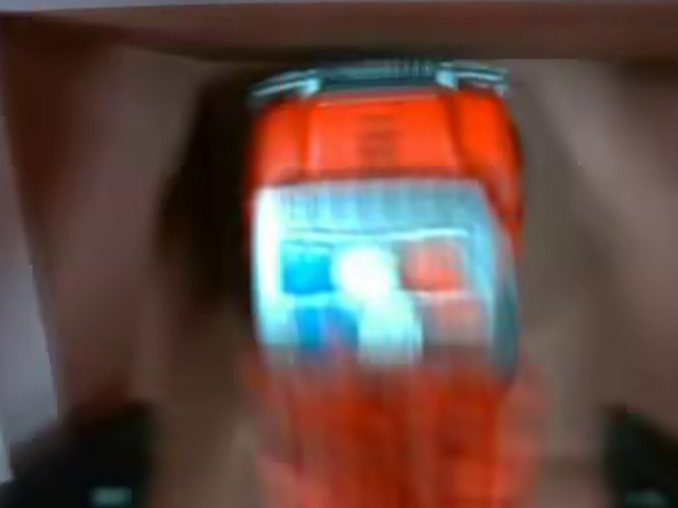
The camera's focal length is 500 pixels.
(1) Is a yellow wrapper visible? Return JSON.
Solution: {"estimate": false}
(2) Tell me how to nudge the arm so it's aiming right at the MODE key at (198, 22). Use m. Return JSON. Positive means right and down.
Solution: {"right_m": null, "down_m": null}
